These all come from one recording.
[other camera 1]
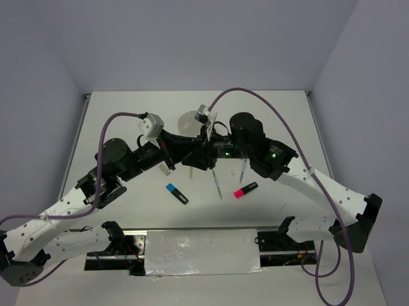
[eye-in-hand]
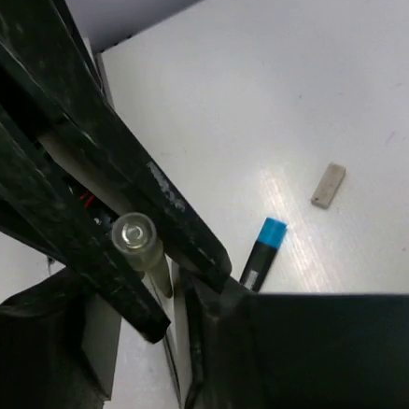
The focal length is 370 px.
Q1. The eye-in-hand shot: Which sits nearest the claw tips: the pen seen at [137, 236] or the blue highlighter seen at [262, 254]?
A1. The pen

